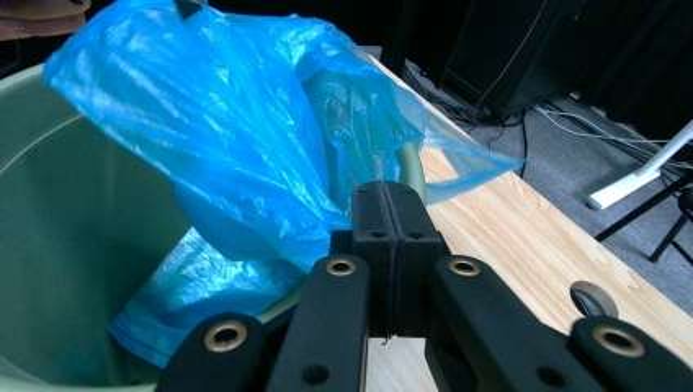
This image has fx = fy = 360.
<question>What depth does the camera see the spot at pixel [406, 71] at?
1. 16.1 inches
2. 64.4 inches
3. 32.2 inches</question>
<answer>2. 64.4 inches</answer>
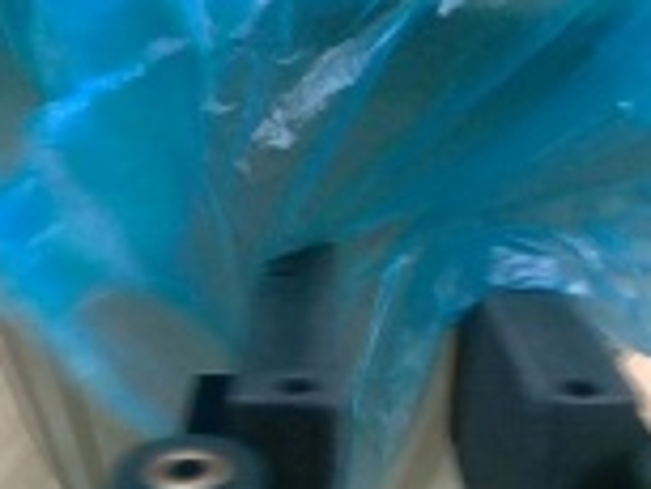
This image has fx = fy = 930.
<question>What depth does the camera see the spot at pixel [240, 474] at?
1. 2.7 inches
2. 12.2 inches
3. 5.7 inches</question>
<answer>1. 2.7 inches</answer>
